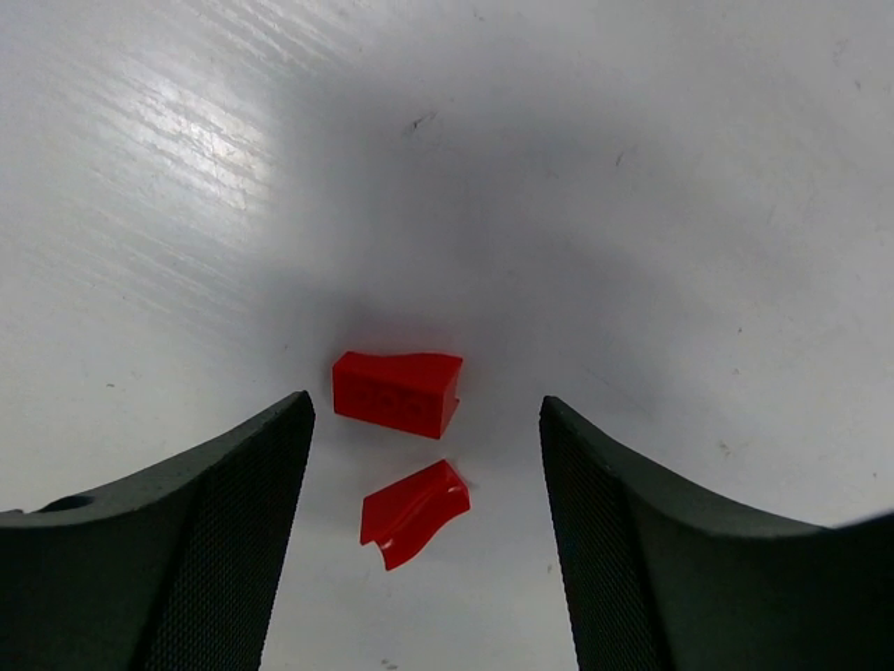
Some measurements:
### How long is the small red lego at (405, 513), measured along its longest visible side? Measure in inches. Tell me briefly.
Maybe 1.3 inches.

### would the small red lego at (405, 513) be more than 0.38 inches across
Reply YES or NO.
YES

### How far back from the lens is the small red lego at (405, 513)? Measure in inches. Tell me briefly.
Looks like 6.6 inches.

